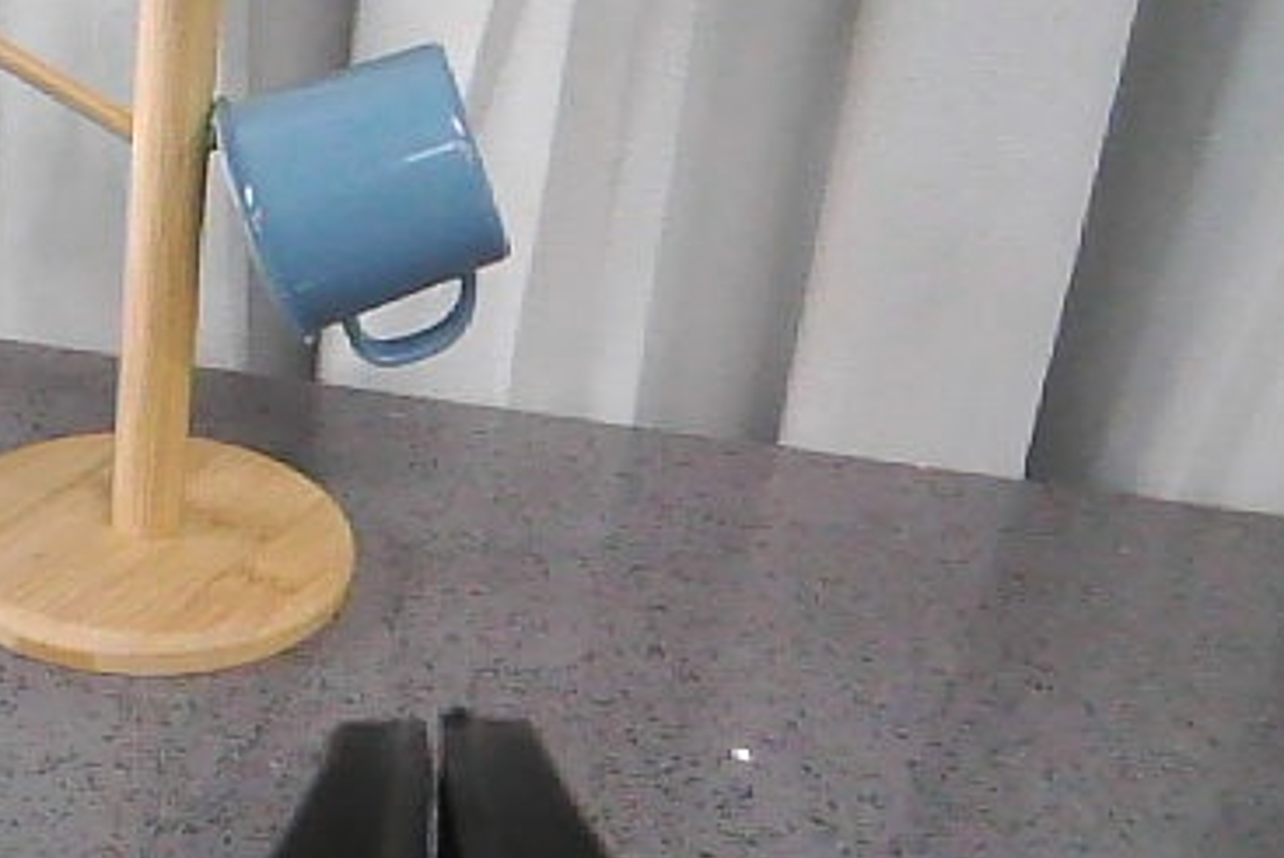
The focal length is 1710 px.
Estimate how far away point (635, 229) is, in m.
0.648
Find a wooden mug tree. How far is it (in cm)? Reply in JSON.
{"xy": [145, 548], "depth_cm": 52.5}
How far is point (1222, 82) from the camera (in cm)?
61.0
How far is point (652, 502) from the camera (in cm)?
62.0
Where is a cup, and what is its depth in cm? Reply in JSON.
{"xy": [355, 169], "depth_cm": 46.5}
